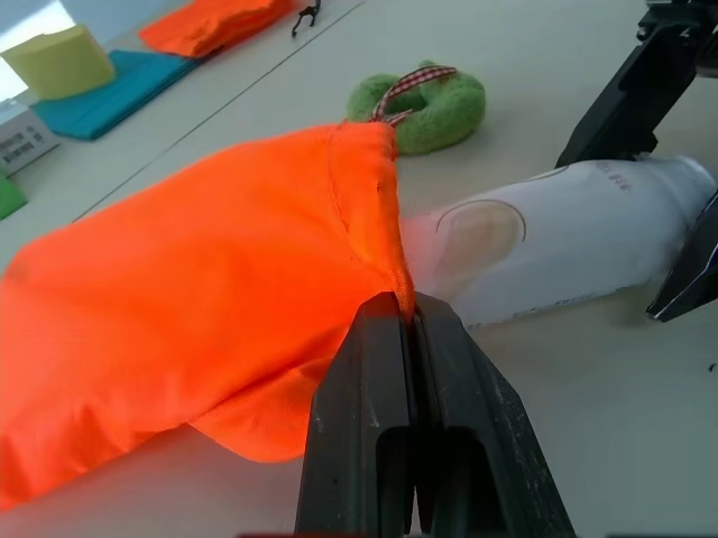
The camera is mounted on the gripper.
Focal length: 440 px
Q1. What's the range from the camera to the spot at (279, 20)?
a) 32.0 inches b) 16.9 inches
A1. b) 16.9 inches

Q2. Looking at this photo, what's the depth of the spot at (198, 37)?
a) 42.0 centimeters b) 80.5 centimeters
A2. a) 42.0 centimeters

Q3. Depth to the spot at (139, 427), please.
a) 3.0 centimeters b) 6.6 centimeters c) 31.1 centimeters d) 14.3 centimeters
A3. d) 14.3 centimeters

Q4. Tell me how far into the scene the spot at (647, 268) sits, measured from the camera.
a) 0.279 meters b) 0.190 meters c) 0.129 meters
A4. c) 0.129 meters

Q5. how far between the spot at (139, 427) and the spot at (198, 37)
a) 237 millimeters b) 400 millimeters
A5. b) 400 millimeters

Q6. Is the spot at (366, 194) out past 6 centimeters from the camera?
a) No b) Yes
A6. b) Yes

